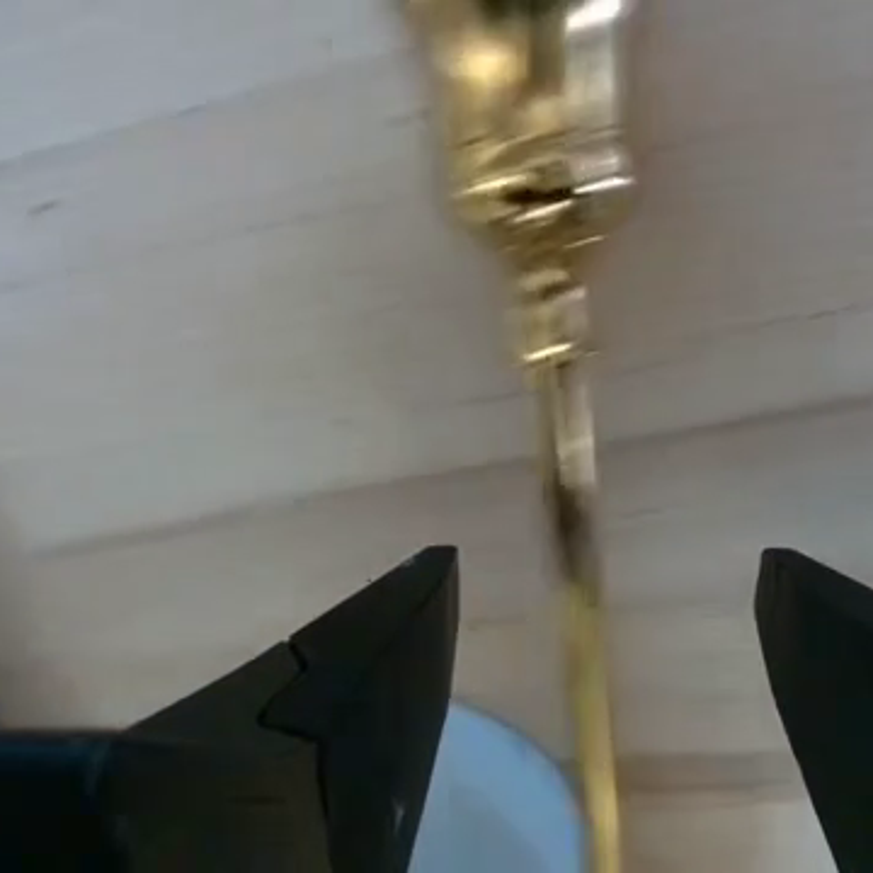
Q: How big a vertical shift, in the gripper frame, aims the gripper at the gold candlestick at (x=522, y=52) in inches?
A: Up: 2.7 inches
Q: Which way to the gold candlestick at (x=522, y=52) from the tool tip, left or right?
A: Left
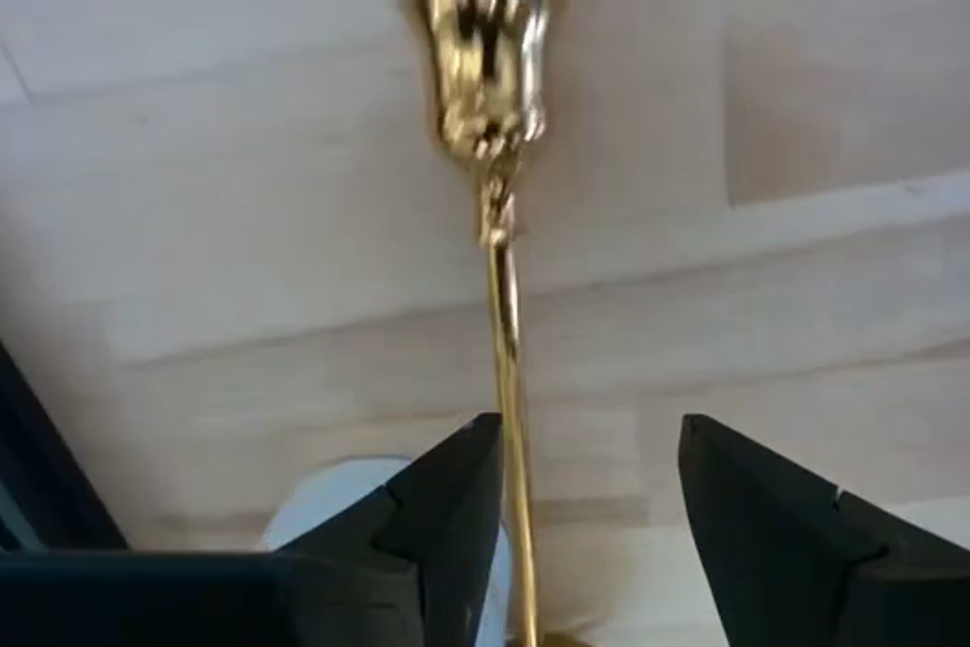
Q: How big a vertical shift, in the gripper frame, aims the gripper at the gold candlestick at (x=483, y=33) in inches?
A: Up: 2.8 inches
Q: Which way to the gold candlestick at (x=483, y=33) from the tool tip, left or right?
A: Left
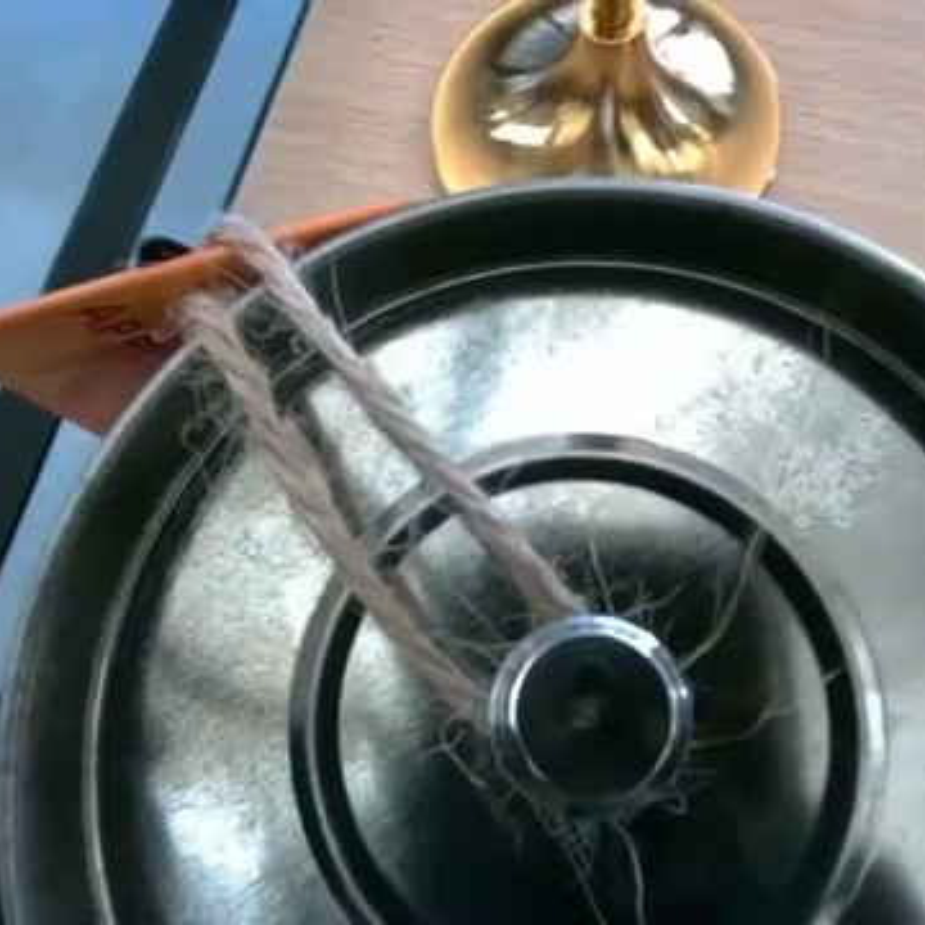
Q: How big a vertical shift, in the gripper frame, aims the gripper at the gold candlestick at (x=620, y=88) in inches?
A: Up: 2.7 inches
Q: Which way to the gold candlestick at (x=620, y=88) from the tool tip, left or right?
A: Right
